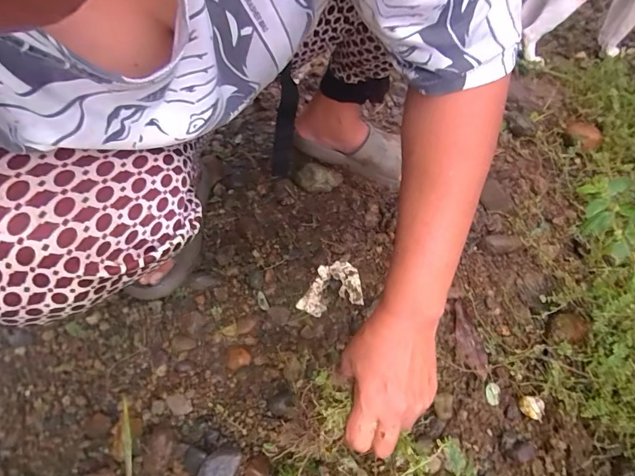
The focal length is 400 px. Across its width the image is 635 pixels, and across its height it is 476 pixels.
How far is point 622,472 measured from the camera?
0.416 m

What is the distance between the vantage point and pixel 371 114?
0.772 m

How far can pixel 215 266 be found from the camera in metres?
0.587

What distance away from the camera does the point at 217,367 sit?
0.498m

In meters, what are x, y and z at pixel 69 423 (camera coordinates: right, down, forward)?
(-0.287, 0.215, 0.461)

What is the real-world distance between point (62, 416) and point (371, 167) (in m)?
0.538

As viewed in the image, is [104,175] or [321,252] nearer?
[104,175]

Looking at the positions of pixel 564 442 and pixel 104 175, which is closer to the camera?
pixel 104 175

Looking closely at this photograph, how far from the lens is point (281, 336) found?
1.705ft

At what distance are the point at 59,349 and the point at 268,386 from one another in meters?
0.279

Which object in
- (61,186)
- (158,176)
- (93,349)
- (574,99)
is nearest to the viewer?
(61,186)

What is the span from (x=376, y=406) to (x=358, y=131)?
0.427 meters

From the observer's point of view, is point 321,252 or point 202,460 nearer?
point 202,460

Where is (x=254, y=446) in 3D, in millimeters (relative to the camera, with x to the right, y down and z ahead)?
(-70, 231, 443)

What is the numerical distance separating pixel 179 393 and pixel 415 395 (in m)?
0.295

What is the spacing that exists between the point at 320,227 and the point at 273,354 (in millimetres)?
203

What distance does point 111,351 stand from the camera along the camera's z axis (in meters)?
0.513

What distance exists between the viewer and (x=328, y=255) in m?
0.576

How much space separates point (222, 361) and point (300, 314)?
0.115 metres

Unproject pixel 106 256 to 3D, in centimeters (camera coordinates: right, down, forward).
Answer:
(-13.0, 1.1, 24.6)

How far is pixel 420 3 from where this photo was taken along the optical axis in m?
0.254

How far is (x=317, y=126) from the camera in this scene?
0.648 m

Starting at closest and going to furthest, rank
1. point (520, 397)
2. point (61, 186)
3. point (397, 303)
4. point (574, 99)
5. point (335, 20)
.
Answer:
point (61, 186) → point (397, 303) → point (335, 20) → point (520, 397) → point (574, 99)
